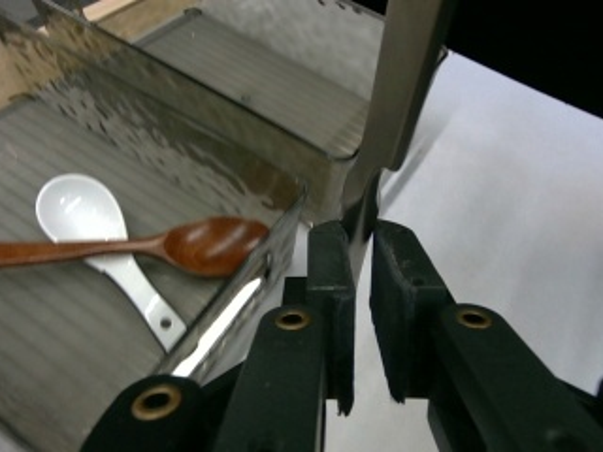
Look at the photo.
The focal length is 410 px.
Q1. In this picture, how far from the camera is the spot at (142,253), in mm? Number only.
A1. 247

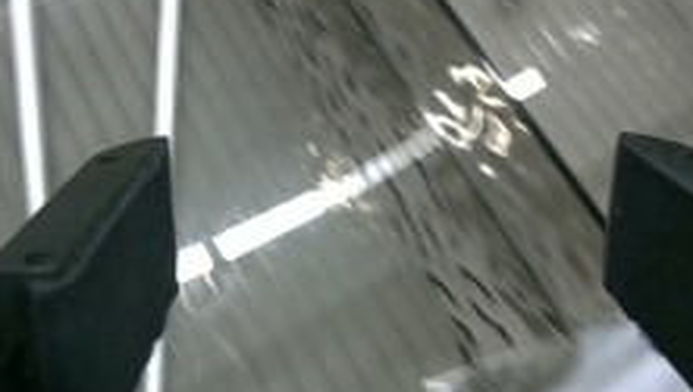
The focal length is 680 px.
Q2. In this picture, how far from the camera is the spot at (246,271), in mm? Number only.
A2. 249

